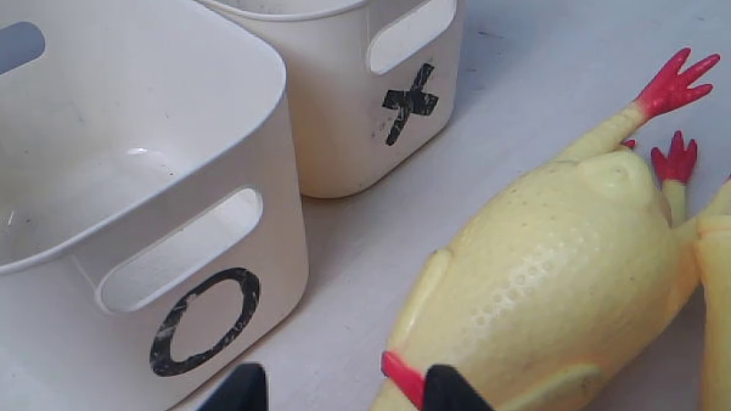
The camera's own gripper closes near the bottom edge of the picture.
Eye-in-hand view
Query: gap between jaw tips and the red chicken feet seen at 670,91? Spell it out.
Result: twenty-six centimetres
